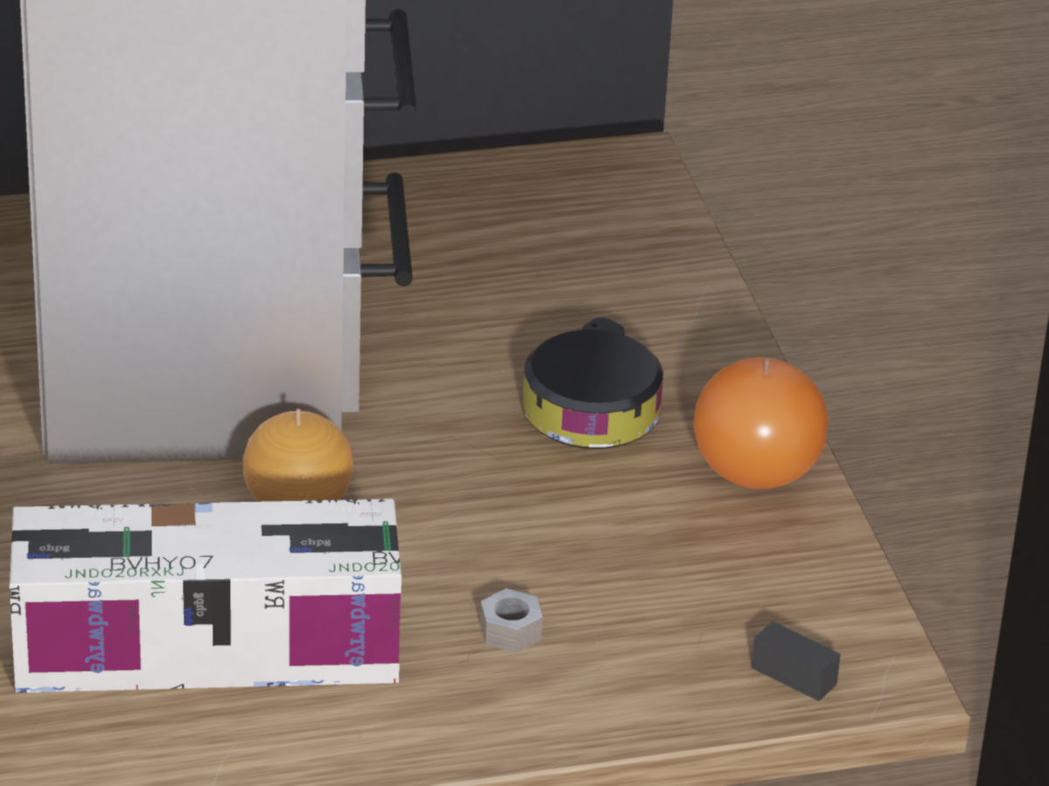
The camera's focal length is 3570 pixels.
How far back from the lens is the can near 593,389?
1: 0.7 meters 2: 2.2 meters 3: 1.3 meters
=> 2
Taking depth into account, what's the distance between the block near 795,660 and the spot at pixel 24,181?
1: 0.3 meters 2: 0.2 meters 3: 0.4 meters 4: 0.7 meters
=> 4
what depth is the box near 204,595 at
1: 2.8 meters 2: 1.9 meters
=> 2
